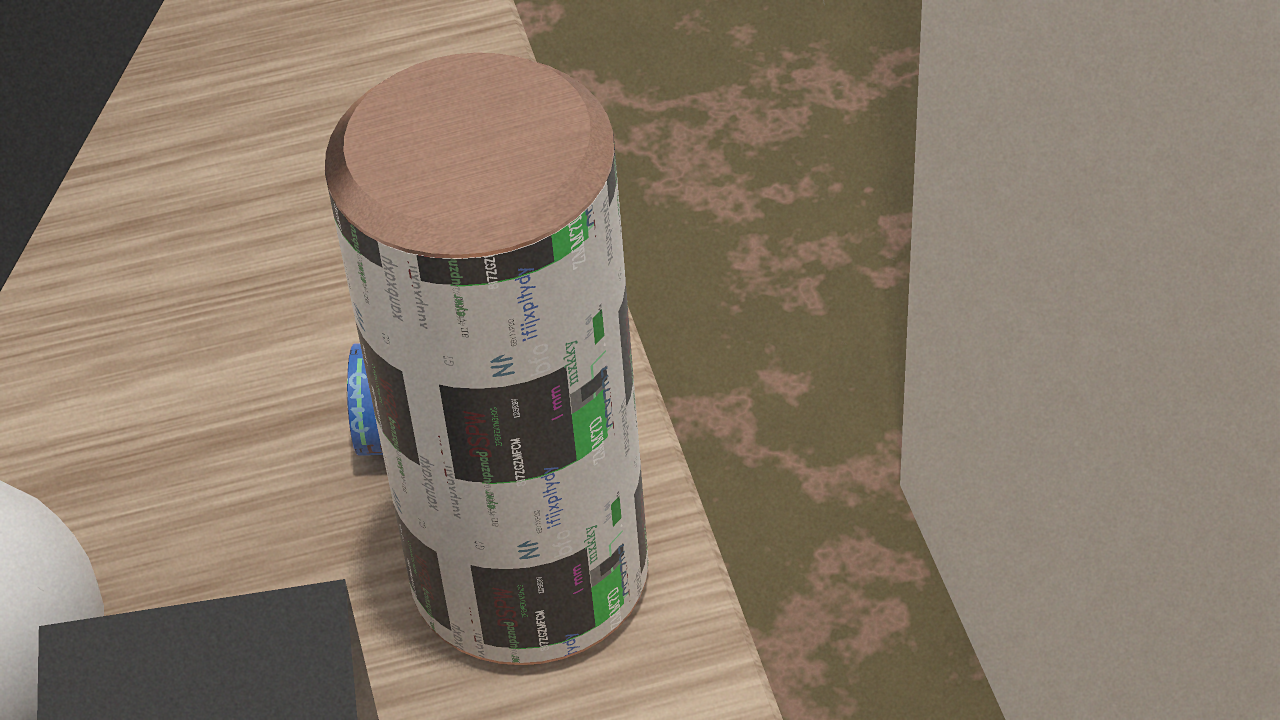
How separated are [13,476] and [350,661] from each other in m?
0.153

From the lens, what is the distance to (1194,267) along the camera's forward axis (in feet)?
3.360

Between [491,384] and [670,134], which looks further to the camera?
[670,134]

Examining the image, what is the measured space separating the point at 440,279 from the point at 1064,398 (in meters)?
0.856

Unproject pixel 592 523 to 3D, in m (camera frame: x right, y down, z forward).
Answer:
(-0.010, 0.033, 0.487)

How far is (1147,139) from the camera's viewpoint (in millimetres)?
1043

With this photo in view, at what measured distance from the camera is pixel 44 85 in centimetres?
65.4

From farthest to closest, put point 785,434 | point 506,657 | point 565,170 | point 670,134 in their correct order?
1. point 670,134
2. point 785,434
3. point 506,657
4. point 565,170

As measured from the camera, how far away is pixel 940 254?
140.7 cm

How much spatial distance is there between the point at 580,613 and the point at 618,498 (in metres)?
0.030

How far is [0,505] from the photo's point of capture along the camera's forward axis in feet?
1.573

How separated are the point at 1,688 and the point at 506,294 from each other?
13.1 centimetres

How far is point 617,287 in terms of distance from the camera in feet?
1.489

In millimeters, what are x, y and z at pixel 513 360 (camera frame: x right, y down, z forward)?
(-23, 0, 442)

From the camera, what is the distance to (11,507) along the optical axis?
0.481 meters

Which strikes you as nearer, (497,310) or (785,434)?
(497,310)

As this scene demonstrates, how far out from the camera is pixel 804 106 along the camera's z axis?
1901 mm

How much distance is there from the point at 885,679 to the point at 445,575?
1.070 meters

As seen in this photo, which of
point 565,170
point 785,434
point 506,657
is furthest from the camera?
point 785,434

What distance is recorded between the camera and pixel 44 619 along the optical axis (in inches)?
18.59

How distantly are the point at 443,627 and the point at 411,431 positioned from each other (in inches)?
2.62

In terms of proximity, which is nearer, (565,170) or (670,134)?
(565,170)

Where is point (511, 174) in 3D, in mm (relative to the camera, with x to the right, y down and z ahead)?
(-23, -33, 427)
